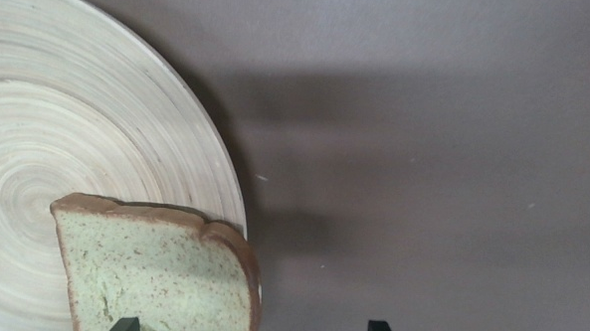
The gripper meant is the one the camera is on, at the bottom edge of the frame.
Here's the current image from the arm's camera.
Operator: Are you pointing at the bread closely enough that the miss is under 0.02 m? Reply YES or NO.
Robot: NO
Operator: How far is the plate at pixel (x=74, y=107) laterally from where the fingertips are?
Robot: 0.124 m to the left
Operator: Suppose you drive the end effector forward by 0.035 m. Would you still come up short of the bread? Reply YES or NO.
Robot: YES
Operator: Tell me the distance between the camera and the plate.
Robot: roughly 0.248 m
